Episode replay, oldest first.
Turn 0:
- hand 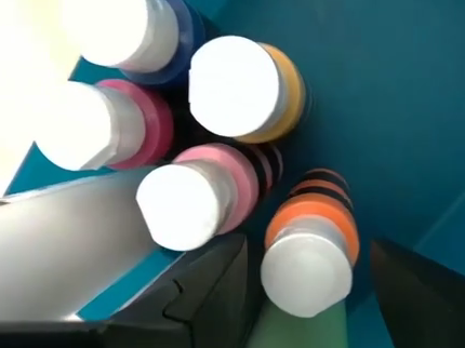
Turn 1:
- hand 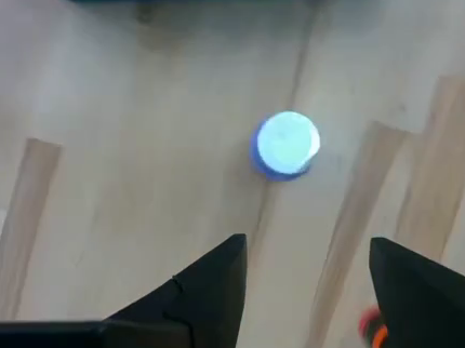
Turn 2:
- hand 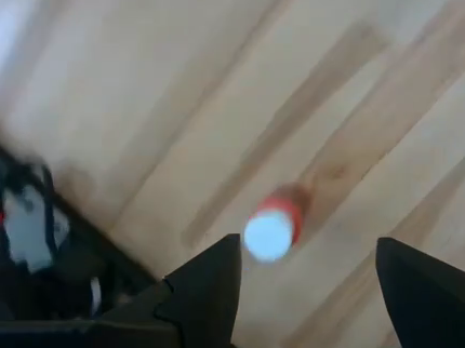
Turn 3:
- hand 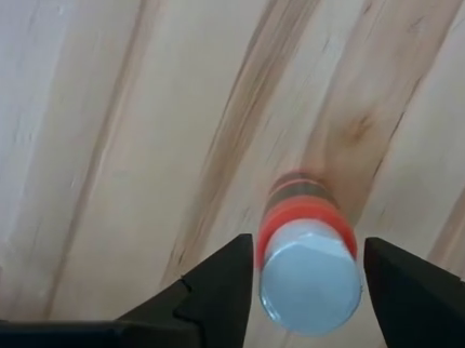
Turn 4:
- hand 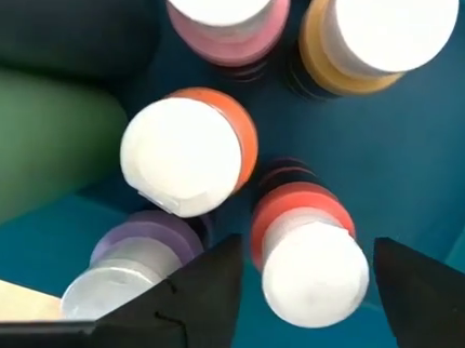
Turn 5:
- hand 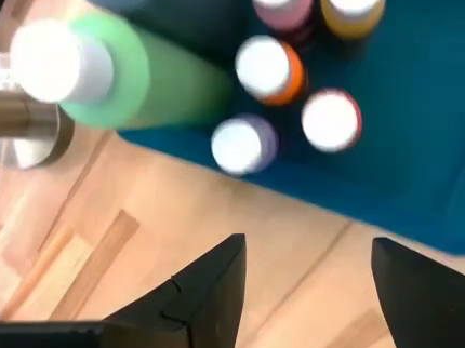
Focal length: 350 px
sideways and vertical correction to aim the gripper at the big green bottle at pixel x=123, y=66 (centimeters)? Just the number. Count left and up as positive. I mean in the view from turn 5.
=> (+7.4, +5.4)
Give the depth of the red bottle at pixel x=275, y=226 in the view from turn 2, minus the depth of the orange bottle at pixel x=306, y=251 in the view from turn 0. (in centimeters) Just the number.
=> 9.5
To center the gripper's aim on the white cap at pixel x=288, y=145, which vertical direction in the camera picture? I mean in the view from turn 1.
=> up
